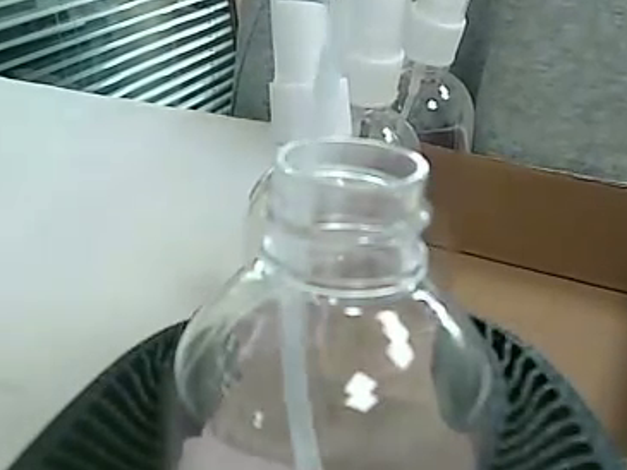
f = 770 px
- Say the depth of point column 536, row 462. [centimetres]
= 9.2
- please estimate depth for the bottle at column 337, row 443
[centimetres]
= 9.4
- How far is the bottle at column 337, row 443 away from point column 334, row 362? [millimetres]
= 9
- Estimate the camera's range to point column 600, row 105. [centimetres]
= 43.2
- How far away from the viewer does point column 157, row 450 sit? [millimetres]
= 99
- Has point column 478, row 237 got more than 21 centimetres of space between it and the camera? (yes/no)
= Yes.
